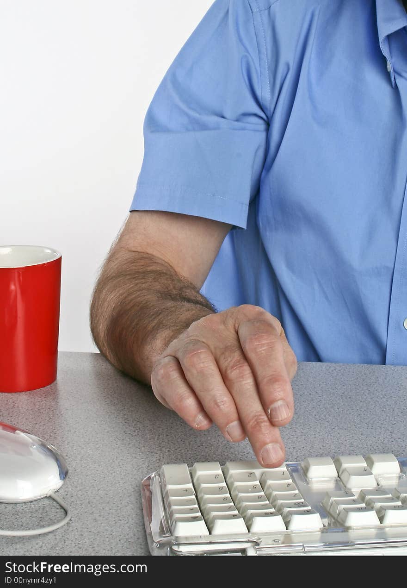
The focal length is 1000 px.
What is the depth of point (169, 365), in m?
0.548
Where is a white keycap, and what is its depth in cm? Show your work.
Pixel: (358, 517)
Opposite edges: (337, 516), (378, 518)
Size in pixels = sqrt((378 - 337)**2 + (518 - 516)**2) = 41 px
Physical size ~ 1.8 cm
Depth = focal length * physical size / size in pixels = 1000 * 1.8 / 41 = 43.9 cm
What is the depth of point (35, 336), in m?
0.615
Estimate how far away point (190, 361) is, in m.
0.534
